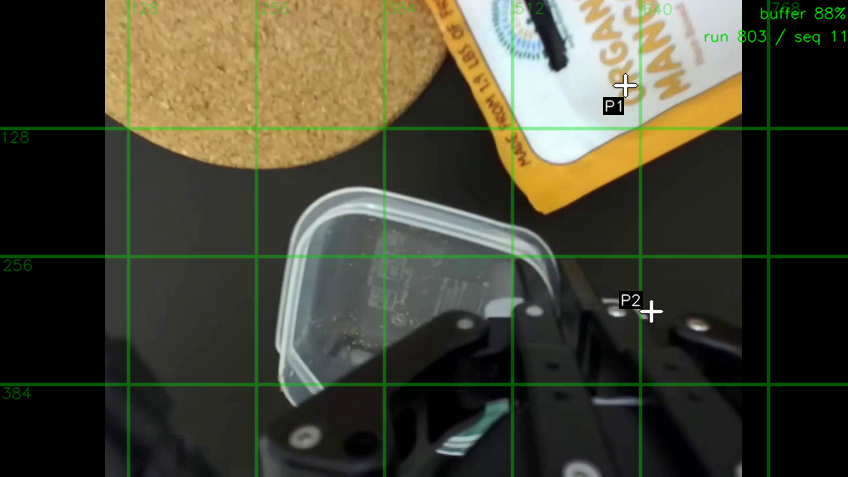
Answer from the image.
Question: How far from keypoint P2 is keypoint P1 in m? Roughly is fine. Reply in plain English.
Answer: Roughly 0.10 m.

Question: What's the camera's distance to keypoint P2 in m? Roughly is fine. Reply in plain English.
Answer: About 0.21 m from the camera.

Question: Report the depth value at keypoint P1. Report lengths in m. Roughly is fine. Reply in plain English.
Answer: I'd say 0.18 m.

